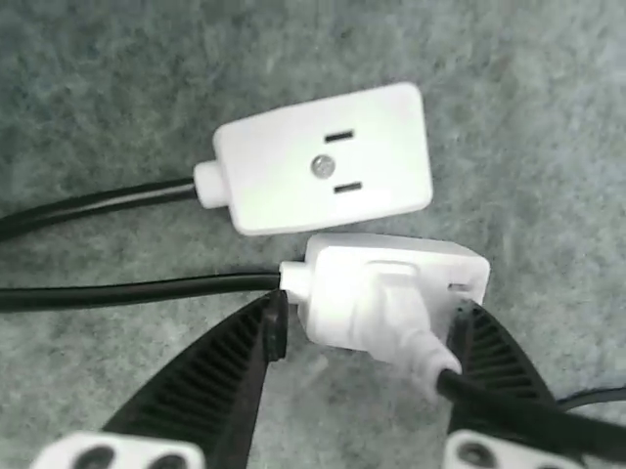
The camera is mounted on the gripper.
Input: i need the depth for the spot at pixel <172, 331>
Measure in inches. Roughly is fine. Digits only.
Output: 5
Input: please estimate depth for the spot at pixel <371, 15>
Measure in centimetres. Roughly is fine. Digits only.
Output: 11
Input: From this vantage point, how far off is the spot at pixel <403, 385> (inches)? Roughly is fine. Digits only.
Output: 5
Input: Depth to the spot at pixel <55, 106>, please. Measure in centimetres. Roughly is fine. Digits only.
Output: 11
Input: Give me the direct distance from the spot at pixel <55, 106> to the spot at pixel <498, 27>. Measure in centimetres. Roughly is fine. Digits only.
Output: 11
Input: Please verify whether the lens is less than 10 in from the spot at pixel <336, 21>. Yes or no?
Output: yes
